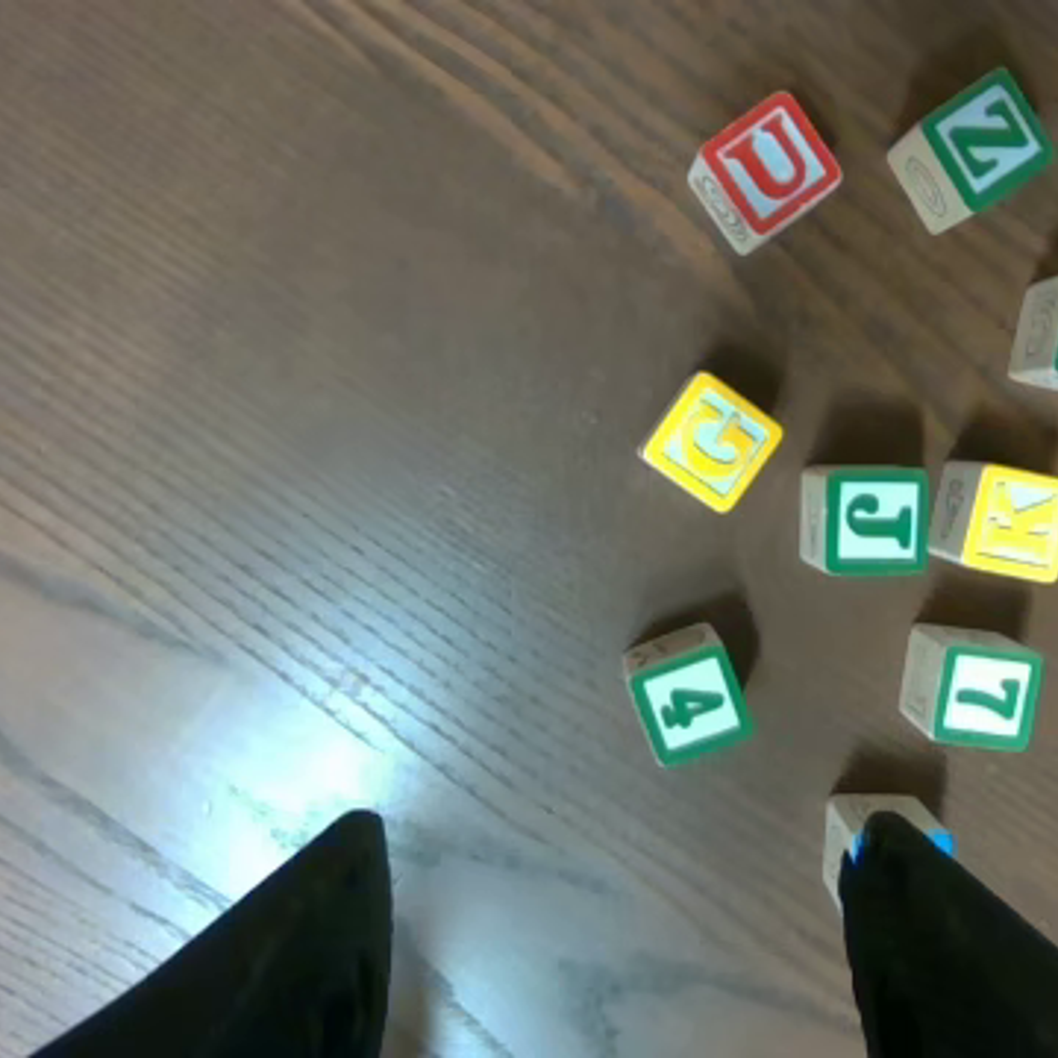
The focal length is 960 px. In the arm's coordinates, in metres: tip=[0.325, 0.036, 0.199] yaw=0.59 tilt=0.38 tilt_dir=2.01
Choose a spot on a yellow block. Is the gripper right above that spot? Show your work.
Yellow block: at (712, 442)
Spot straight below the gripper: (570, 586)
Gap right in the picture ≈ 0.039 m
Gap up in the picture ≈ 0.045 m
Picture right, in the arm's axes = (cos(yaw), sin(yaw)) = (cos(0.59), sin(0.59)) = (0.831, 0.556)
Picture up, in the arm's axes = (-sin(yaw), cos(yaw)) = (-0.556, 0.831)
Move = gap right × picture right + gap up × picture up = 0.039 × (0.831, 0.556) + 0.045 × (-0.556, 0.831) = (0.007, 0.059) m
Goal = tip + move = (0.325, 0.036) + (0.007, 0.059) = (0.332, 0.095) m
Length of the move = √(0.007² + 0.059²) = 0.059 m
Lined up (within 0.02 m)? 0.059 ≥ 0.02, so no
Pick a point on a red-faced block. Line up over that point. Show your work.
Red-faced block: at (765, 171)
Spot straight below the gripper: (570, 586)
Gap right in the picture ≈ 0.052 m
Gap up in the picture ≈ 0.119 m
Picture right, in the arm's axes = (cos(yaw), sin(yaw)) = (cos(0.59), sin(0.59)) = (0.831, 0.556)
Picture up, in the arm's axes = (-sin(yaw), cos(yaw)) = (-0.556, 0.831)
Move = gap right × picture right + gap up × picture up = 0.052 × (0.831, 0.556) + 0.119 × (-0.556, 0.831) = (-0.023, 0.128) m
Goal = tip + move = (0.325, 0.036) + (-0.023, 0.128) = (0.302, 0.164) m
Length of the move = √((-0.023)² + 0.128²) = 0.130 m
Lined up before the move (within 0.02 m)? 0.130 ≥ 0.02, so no
